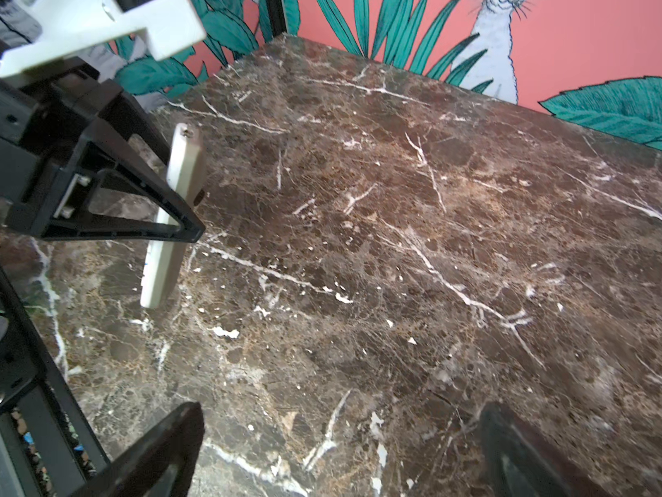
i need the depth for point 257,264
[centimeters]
About 35.3 cm.

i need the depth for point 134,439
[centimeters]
About 26.0 cm.

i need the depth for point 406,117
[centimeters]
About 49.3 cm.

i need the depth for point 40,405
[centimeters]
About 28.6 cm.

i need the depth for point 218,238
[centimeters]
About 38.2 cm.

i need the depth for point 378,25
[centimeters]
About 60.2 cm.

